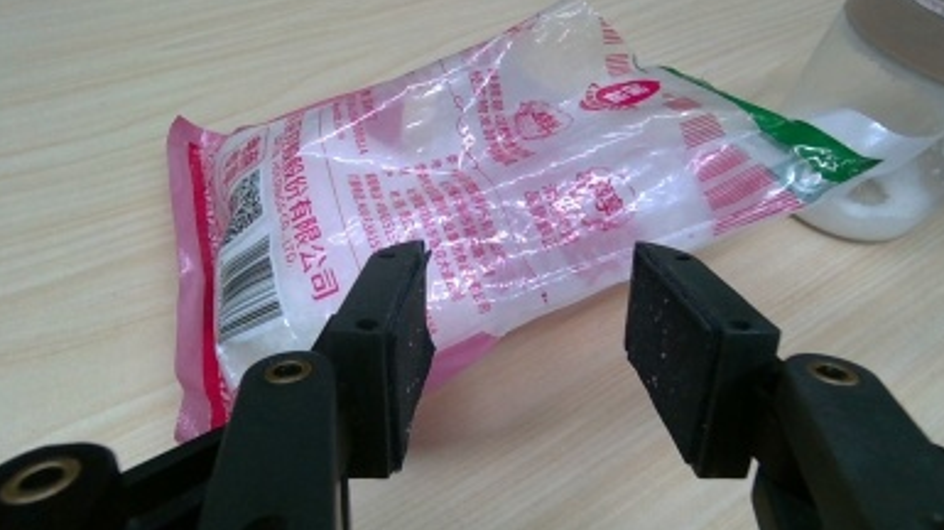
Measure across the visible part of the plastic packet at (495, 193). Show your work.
True span ≈ 19.9 cm
Edge pixels: (179, 289), (769, 111)
Apparent span = √((769 − 179)² + (289 − 111)²) = 616 px
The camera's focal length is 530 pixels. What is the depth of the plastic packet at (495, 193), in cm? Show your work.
Distance = focal length × true span / apparent span = 530 × 19.9 / 616 = 17.1 cm
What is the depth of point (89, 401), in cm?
16.4
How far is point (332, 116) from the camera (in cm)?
17.1
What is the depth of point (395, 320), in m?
0.080
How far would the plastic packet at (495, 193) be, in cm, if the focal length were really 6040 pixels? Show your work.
Distance = focal length × true span / apparent span = 6040 × 19.9 / 616 = 195.1 cm
